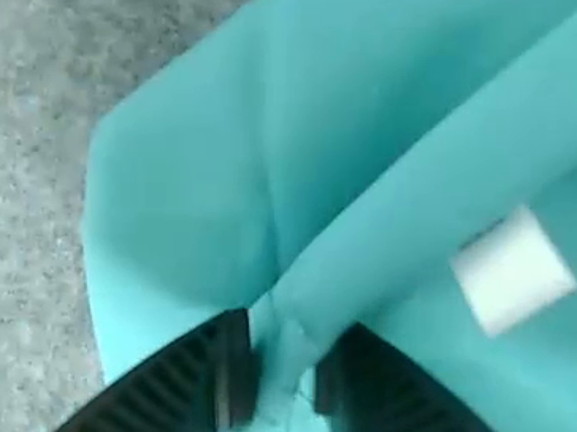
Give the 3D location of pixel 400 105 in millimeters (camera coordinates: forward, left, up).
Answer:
(121, -19, 19)

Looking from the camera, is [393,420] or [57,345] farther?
[57,345]

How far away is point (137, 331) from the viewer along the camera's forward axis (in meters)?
0.137

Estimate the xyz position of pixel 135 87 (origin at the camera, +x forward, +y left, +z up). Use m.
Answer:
(0.136, 0.029, 0.024)

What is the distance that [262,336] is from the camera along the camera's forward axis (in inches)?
5.11

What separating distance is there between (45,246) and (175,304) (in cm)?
3.5

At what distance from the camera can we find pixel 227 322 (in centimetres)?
12.5

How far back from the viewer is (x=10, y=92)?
14.0 cm

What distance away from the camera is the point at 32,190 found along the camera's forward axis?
0.480 feet

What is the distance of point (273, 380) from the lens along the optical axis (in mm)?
128

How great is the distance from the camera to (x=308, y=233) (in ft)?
0.428

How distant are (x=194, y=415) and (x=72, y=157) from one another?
0.063 m

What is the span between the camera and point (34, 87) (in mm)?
139

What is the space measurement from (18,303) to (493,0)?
0.113 m

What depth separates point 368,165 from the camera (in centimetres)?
12.6

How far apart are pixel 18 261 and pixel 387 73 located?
8.7cm

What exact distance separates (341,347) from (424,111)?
0.042m

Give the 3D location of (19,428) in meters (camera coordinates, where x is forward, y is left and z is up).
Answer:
(0.167, 0.062, -0.049)

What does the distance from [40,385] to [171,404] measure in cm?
7.1
